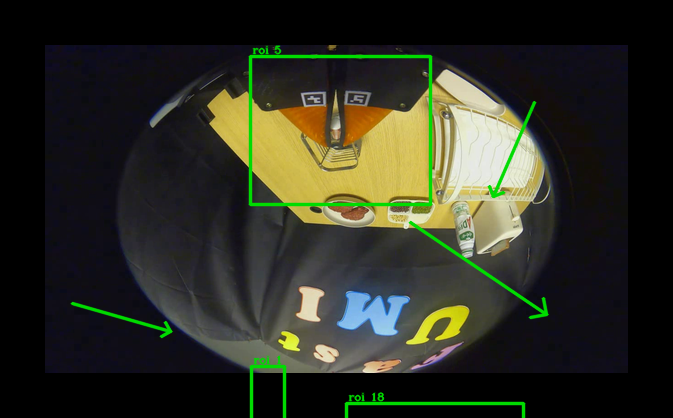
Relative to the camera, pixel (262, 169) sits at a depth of 48 cm.
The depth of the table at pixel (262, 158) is 42 cm.
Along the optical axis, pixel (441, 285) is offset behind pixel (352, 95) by 39 cm.
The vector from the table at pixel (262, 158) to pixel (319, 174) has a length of 20 cm.
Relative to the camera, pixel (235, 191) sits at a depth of 80 cm.
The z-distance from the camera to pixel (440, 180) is 32 cm.
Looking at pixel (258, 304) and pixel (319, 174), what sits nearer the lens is pixel (319, 174).
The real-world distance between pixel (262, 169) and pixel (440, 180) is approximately 56 cm.
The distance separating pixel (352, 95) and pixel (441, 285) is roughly 80 cm.
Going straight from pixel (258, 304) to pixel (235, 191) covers 91 cm.
